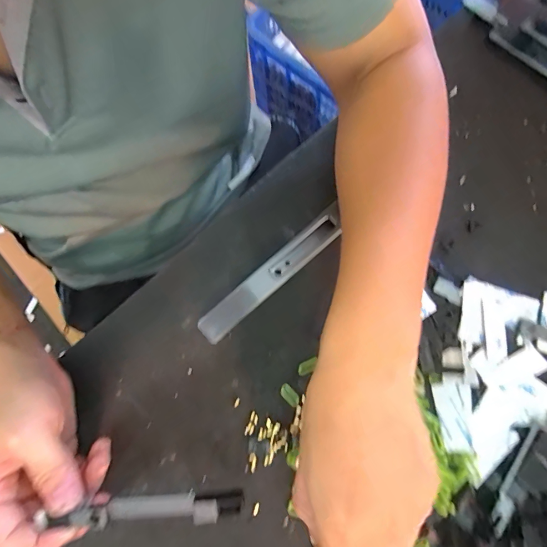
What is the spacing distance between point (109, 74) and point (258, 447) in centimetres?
30.8

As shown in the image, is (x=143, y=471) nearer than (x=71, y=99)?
No

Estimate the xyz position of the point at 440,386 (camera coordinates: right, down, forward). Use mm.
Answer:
(141, 96, 299)

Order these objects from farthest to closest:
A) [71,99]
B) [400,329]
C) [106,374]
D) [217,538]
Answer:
1. [106,374]
2. [217,538]
3. [71,99]
4. [400,329]

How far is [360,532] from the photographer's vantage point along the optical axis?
184mm

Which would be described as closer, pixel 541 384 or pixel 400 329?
pixel 400 329

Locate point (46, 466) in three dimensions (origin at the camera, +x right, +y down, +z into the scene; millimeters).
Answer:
(-157, 134, 245)

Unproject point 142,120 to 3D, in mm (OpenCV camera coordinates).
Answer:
(-108, -126, 292)

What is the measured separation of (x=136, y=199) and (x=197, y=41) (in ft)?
0.531

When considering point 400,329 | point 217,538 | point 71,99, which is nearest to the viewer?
point 400,329

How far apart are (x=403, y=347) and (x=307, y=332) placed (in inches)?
4.72

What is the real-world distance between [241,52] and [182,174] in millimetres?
135

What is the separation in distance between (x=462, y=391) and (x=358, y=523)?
16.2 cm

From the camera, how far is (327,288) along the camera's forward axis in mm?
335

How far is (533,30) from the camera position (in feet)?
1.133

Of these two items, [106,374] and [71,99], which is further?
[106,374]

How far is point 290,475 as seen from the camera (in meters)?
0.294

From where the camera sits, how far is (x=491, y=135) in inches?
14.10

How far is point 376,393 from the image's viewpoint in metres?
0.203

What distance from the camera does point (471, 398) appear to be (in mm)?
291

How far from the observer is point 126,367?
1.043 ft

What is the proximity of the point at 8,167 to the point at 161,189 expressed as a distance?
0.133m

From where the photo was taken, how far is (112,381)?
1.037ft
